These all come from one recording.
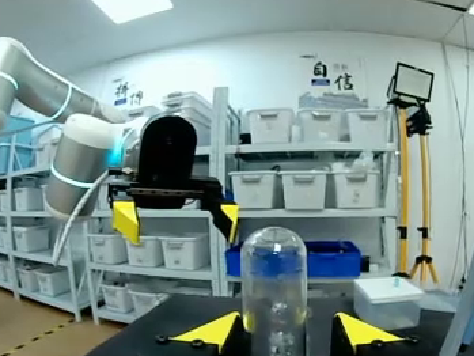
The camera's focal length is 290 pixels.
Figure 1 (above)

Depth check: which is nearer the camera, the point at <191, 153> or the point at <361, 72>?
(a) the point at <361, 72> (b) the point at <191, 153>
b
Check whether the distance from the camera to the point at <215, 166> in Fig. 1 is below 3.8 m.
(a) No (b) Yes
b
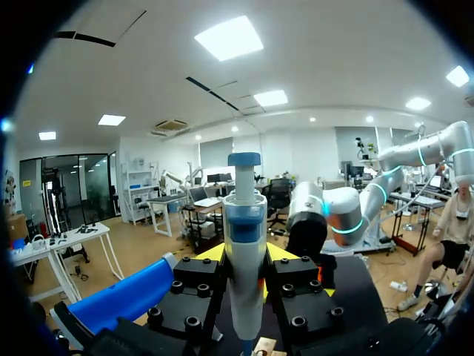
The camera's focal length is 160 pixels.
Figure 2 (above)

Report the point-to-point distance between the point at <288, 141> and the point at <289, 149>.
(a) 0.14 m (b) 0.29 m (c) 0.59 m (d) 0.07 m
b
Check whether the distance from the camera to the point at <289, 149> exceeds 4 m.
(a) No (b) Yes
b
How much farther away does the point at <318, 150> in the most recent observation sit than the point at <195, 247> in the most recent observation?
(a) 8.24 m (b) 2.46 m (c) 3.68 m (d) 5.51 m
b
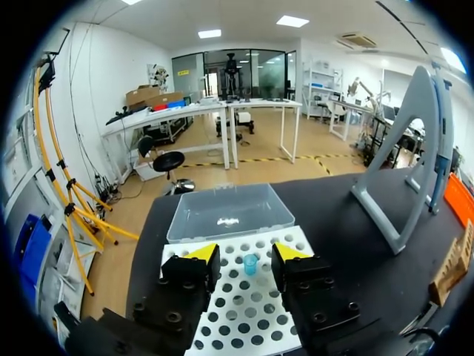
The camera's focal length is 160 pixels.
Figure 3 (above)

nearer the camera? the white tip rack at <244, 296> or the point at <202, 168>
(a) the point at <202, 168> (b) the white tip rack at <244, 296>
b
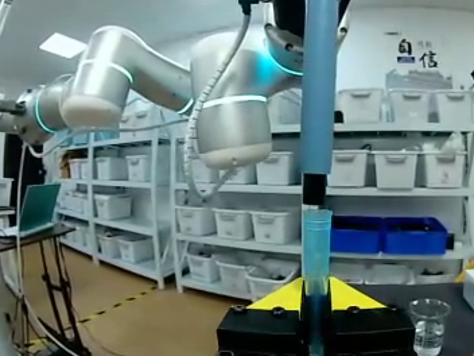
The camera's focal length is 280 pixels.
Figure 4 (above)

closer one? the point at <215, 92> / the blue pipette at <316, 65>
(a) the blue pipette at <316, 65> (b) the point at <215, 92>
a
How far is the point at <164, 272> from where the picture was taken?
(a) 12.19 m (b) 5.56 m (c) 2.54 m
c
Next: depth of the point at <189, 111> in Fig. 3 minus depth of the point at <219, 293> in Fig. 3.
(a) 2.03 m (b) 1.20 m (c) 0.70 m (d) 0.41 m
b
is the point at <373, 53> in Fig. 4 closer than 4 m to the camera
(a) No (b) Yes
b
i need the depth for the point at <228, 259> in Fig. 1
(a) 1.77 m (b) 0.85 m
a
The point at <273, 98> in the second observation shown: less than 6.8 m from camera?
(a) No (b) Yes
b
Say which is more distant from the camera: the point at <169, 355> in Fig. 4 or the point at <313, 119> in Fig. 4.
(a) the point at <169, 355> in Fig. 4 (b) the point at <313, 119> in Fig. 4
a
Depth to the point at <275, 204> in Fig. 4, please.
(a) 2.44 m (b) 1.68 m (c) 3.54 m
a
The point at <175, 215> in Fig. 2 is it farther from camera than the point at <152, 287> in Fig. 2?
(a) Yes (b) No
a
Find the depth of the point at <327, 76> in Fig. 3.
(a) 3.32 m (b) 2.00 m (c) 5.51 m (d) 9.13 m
a
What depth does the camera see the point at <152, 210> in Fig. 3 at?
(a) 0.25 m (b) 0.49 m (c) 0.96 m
a
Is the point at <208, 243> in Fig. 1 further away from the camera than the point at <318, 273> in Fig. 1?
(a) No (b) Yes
b
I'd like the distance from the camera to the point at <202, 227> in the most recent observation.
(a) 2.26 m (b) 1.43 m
a
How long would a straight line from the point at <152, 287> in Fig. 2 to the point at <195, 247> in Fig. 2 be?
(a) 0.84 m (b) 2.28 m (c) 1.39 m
b
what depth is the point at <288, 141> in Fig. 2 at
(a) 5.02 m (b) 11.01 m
a
